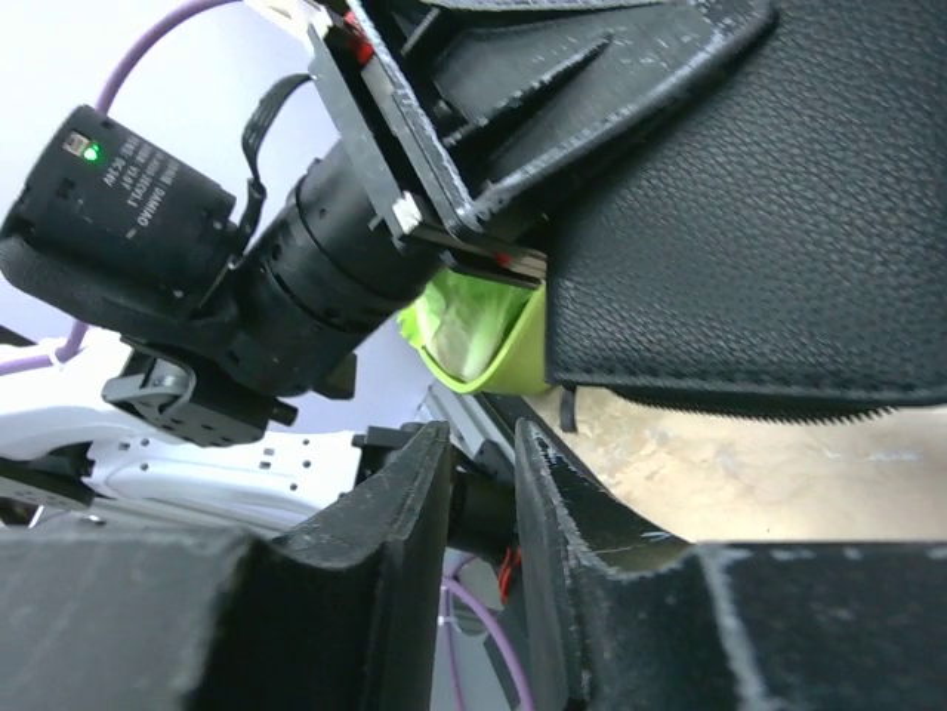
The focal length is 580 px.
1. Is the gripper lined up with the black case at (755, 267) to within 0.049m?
no
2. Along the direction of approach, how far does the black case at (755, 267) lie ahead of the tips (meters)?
0.019
